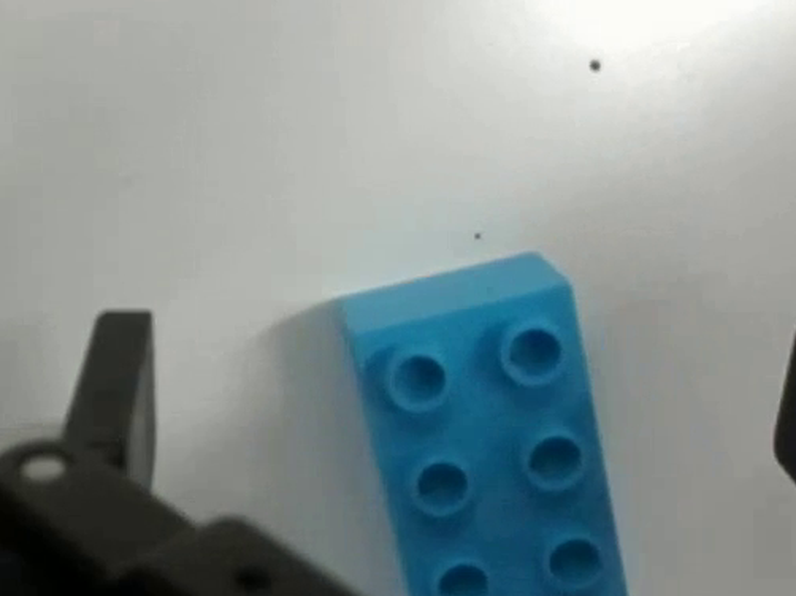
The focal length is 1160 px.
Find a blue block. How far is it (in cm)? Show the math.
Location: (493, 444)
Edge pixels: (379, 474), (598, 428)
Apparent span = sqrt((598 - 379)^2 + (474 - 428)^2) = 224 px
True span: about 3.4 cm
Distance = focal length * true span / apparent span = 1160 * 3.4 / 224 = 17.6 cm
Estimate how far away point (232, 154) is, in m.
0.185
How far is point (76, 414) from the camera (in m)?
0.127
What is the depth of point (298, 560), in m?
0.094
